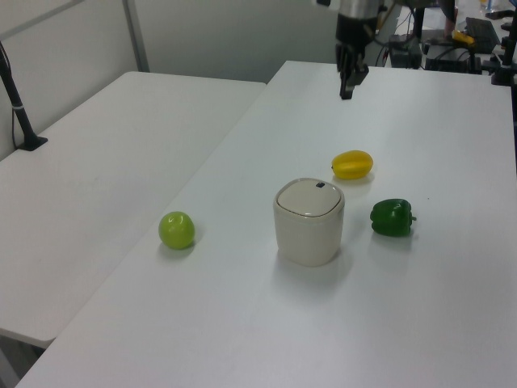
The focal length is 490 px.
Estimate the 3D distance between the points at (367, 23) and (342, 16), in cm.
5.1
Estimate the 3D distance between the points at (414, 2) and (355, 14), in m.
0.134
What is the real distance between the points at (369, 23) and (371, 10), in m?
0.027
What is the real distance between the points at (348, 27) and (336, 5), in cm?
4.5
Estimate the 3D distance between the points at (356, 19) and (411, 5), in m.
0.151
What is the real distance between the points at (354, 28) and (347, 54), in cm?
6.0
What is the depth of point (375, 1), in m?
0.870
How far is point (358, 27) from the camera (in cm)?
90.4
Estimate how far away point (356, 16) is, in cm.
88.6
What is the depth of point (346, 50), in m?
0.973
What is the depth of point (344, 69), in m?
0.981
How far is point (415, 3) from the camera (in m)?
0.775
